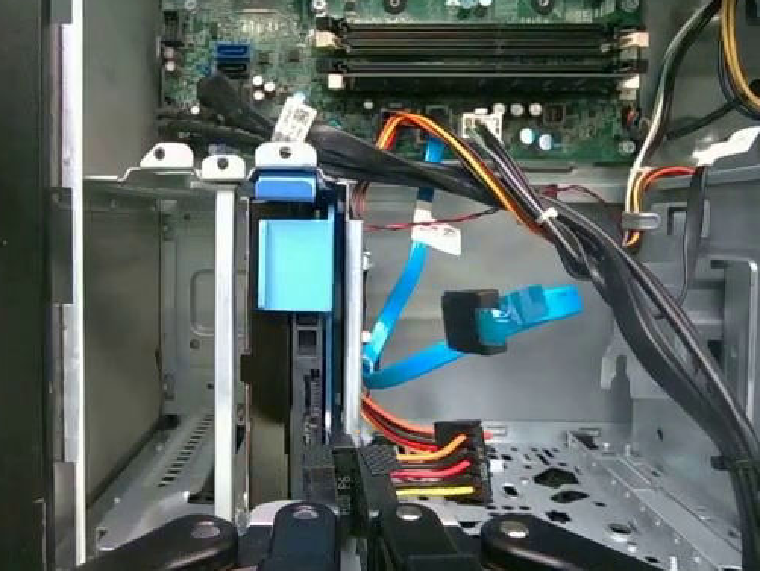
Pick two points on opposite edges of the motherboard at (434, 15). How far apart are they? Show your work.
True size ≈ 24.1 cm
Edge pixels: (165, 10), (641, 19)
Size in pixels = √((641 − 165)² + (19 − 10)²) = 476 px
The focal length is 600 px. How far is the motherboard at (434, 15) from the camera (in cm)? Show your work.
Distance from the camera = focal length × true size / size in pixels = 600 × 24.1 / 476 = 30.4 cm
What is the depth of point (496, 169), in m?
0.260
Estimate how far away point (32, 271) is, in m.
0.159
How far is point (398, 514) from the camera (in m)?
0.114
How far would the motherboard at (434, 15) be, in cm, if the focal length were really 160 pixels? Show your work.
Distance from the camera = focal length × true size / size in pixels = 160 × 24.1 / 476 = 8.1 cm
